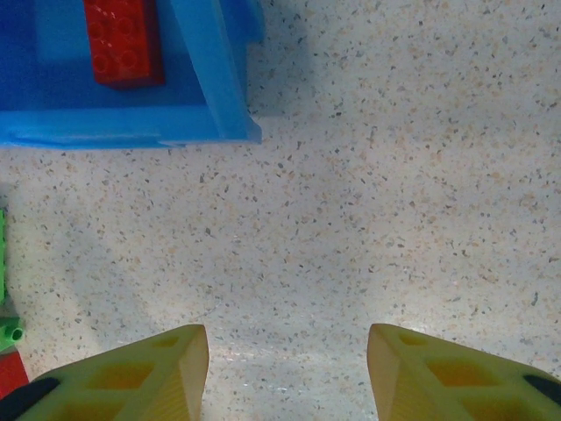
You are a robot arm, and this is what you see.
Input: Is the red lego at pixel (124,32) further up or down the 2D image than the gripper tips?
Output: up
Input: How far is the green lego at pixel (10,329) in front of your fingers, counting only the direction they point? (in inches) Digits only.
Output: 3.8
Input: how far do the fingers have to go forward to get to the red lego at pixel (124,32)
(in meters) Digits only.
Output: 0.131
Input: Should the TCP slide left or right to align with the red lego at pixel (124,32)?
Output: left
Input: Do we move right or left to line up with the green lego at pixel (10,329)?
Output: left
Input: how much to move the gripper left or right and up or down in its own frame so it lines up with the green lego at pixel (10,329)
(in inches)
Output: left: 7.0, down: 3.7
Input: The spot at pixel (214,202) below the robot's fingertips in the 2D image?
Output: no
